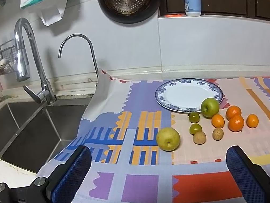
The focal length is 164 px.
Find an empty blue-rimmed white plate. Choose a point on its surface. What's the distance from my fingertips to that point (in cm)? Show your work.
Where the fingertips would meet: at (158, 142), depth ≈ 13.1 cm
Empty blue-rimmed white plate: at (189, 94), depth ≈ 54.0 cm
Ahead = object depth − fingertip depth = 54.0 − 13.1 = 40.9 cm
Right of the fingertips ≈ 10.2 cm
Down from the fingertips ≈ -5.5 cm
Total distance = √(ahead² + right² + down²) = √(40.9² + 10.2² + (-5.5)²) = 42.5 cm
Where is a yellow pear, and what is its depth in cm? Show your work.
Position in the image: (168, 139)
Edges: (167, 127), (169, 151)
Size in the image = √((169 − 167)² + (151 − 127)²) = 24 px
Physical size ≈ 5.1 cm
Depth = focal length × physical size ÷ size in the image = 164 × 5.1 ÷ 24 = 34.9 cm
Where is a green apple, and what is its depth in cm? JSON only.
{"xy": [210, 107], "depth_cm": 39.3}
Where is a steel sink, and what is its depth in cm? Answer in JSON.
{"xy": [19, 130], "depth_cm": 44.7}
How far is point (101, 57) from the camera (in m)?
0.61
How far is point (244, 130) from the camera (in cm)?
36.6
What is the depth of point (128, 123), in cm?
43.6
